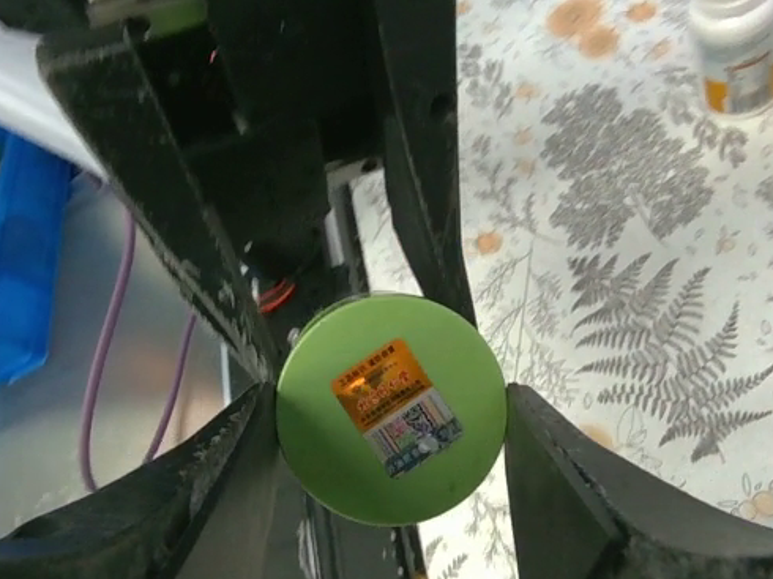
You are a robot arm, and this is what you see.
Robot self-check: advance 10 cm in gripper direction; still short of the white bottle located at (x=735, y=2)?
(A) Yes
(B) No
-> (A)
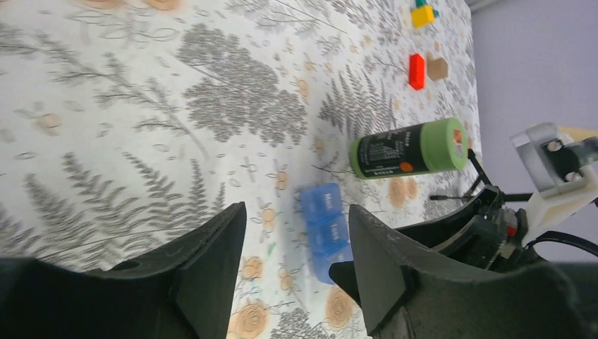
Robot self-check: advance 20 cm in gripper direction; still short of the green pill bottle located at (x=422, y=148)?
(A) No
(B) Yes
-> (A)
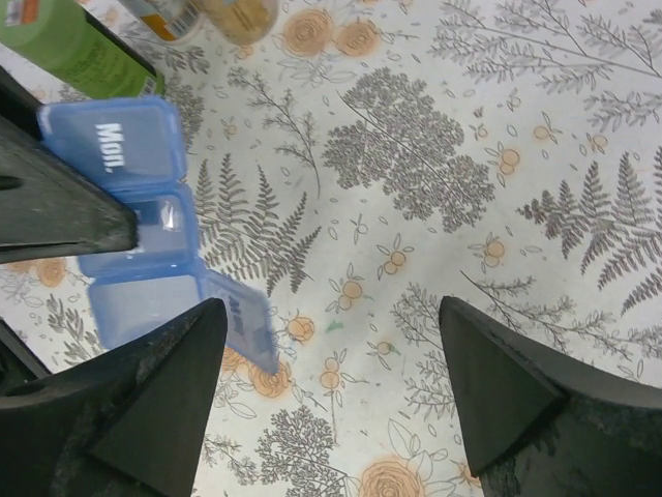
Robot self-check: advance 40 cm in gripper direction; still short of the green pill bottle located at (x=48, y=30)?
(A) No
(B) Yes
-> (A)
